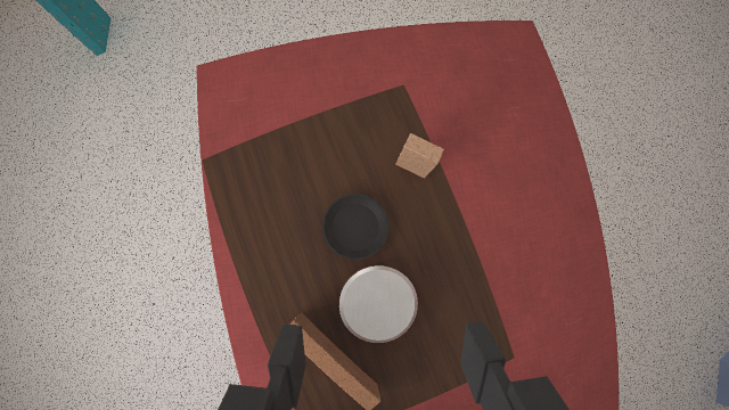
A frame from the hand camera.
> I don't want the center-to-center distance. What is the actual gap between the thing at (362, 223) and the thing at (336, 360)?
3.1 inches.
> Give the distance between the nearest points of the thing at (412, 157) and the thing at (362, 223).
2.0 inches.
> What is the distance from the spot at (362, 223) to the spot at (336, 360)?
6.2 inches.
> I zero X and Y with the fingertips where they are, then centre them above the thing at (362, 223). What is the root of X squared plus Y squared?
3.0 inches.
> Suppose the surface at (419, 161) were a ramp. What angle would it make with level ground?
89°.
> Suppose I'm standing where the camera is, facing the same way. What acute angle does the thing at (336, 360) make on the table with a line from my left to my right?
45°.
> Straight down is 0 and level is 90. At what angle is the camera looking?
9°.
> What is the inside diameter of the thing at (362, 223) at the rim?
2.8 inches.
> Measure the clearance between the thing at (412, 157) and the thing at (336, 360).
8.2 inches.
